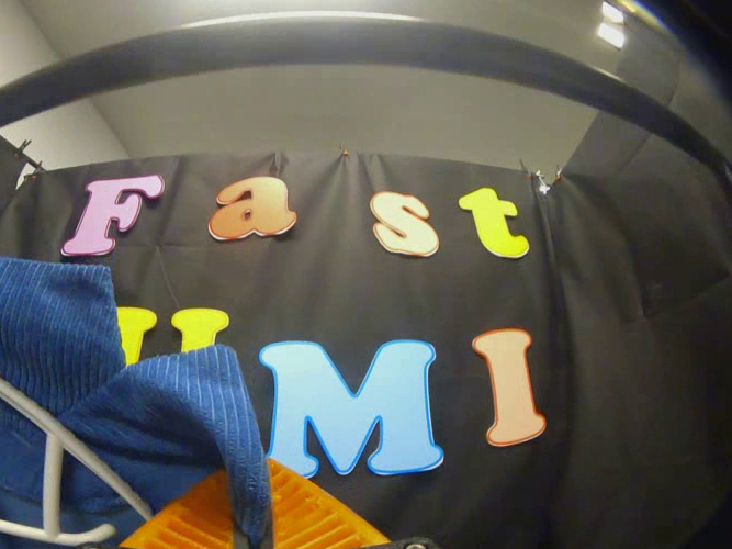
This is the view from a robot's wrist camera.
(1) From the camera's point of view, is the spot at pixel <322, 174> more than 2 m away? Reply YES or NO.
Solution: NO.
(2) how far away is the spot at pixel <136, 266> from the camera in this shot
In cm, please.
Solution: 69.0 cm.
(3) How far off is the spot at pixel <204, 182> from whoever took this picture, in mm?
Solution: 892 mm.
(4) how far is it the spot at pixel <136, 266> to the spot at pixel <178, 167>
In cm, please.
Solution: 42.4 cm.
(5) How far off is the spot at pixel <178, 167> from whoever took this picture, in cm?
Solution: 91.6 cm.
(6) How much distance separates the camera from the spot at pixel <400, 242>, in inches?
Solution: 34.5 in.
